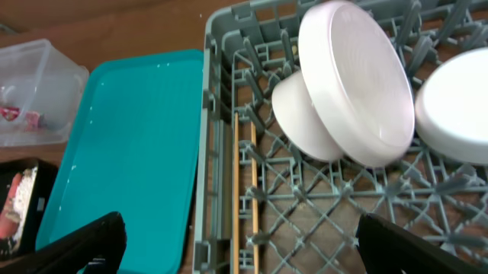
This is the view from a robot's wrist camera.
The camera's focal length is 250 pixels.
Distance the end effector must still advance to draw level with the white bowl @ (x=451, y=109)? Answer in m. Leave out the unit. 0.158
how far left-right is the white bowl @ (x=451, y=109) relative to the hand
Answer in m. right by 0.204
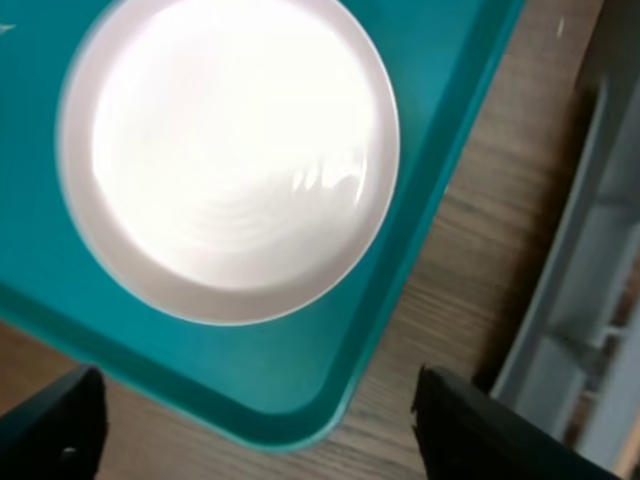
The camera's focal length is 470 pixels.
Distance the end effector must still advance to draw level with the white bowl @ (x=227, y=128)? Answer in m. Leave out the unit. 0.182
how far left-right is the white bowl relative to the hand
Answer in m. left by 0.019
